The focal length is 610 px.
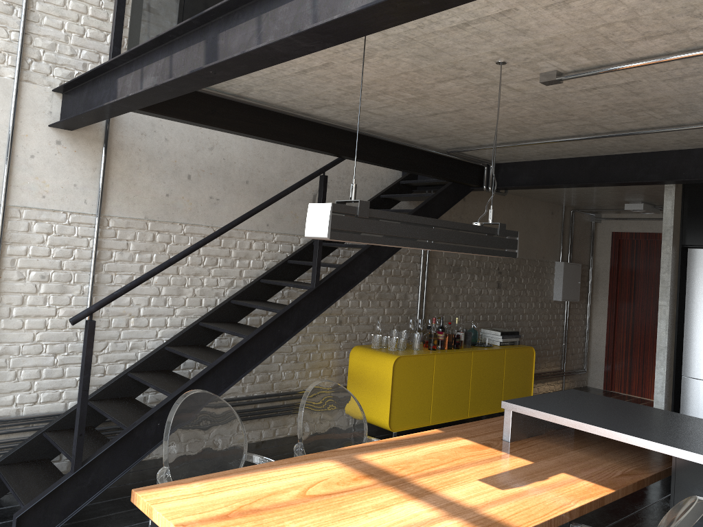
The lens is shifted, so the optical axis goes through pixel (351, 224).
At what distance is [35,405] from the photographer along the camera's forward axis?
388cm

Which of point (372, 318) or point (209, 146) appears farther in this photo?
point (372, 318)

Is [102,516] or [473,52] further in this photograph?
[102,516]

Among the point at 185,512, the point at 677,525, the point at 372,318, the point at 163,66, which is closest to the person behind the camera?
the point at 677,525

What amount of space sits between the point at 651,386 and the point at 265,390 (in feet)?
18.5

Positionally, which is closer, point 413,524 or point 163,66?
point 413,524

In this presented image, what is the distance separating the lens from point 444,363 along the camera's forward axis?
5.55 metres

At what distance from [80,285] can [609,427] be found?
3282mm

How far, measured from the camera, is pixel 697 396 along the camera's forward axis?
4941 mm

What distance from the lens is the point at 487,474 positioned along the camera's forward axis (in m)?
2.48

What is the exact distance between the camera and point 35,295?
3874mm

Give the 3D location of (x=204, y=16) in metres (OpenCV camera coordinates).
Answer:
(-0.59, -0.83, 2.43)

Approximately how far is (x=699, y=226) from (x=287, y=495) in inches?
173

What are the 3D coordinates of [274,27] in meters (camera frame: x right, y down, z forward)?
(-0.27, -0.68, 2.12)

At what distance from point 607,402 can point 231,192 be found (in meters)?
3.04

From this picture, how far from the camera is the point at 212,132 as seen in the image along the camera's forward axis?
4.68 metres

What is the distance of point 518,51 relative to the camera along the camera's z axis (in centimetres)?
251

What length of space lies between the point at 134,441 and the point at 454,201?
310cm

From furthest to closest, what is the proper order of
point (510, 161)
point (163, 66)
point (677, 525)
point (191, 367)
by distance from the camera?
point (510, 161) > point (191, 367) > point (163, 66) > point (677, 525)

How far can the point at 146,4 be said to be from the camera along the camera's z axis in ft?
10.1

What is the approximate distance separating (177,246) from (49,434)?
1.49 m

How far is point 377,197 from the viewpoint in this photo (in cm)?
555

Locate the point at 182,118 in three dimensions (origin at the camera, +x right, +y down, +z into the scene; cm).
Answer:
(-95, -59, 341)
